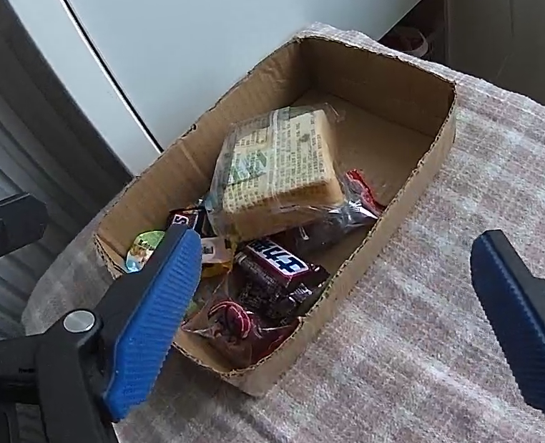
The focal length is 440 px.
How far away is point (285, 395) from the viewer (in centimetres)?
28.0

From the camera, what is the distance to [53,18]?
0.29m

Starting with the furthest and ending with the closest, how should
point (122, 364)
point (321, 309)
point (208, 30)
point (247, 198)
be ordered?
point (208, 30) > point (247, 198) > point (321, 309) > point (122, 364)

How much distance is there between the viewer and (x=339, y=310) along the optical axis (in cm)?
30.0

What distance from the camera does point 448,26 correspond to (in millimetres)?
772

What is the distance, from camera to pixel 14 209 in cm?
14.3

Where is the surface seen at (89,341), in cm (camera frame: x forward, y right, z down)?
(8.2, -3.7, 2.6)

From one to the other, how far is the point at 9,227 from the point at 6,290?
1.636 ft

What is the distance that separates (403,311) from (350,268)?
0.192ft

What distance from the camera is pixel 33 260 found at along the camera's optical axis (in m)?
0.55

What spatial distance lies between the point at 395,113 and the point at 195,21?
20.9 cm

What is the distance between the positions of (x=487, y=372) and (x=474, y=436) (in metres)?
0.04

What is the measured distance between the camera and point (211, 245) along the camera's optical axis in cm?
32.5

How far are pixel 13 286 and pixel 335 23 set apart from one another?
577mm

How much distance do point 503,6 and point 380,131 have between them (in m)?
0.50

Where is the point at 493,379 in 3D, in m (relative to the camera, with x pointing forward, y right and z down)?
(0.245, 0.134, 0.109)

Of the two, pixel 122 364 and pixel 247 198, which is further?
pixel 247 198

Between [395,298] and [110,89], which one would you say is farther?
[110,89]

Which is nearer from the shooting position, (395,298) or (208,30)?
(395,298)

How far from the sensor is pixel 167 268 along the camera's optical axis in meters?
0.10

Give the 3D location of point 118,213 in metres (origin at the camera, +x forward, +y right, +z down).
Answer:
(0.328, -0.119, -0.002)

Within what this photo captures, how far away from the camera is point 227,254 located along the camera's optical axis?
0.32 m

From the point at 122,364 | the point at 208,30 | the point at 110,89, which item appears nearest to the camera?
the point at 122,364
